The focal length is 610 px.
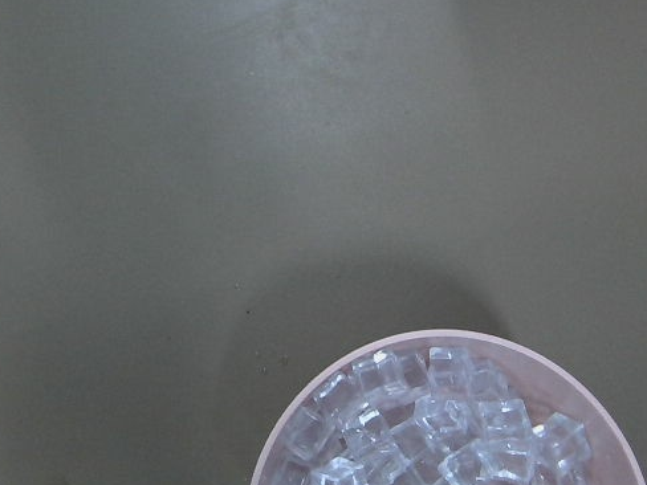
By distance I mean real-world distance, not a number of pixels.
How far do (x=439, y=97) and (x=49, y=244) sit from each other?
28.2 cm

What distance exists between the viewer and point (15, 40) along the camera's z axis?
0.416 meters

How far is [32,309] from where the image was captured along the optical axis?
399 millimetres

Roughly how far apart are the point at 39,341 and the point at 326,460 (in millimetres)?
204

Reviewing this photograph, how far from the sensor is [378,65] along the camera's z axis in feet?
1.390

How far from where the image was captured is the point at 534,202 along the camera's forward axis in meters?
0.419

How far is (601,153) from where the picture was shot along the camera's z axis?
424 millimetres

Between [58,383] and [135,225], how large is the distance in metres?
0.113

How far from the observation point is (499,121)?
42.3 cm

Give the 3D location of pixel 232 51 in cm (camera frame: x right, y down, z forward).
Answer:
(-6.3, -13.3, 42.1)

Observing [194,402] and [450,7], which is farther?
[450,7]

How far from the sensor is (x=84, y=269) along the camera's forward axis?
1.321 feet

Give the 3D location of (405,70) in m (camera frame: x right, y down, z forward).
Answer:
(0.056, -0.119, 0.424)

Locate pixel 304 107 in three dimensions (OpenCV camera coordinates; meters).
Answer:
(-0.013, -0.093, 0.419)

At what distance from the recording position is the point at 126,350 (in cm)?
39.9

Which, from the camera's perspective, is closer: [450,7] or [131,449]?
[131,449]

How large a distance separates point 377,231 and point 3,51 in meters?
0.288

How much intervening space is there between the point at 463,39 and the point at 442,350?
224 mm

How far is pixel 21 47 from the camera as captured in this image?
0.416 meters
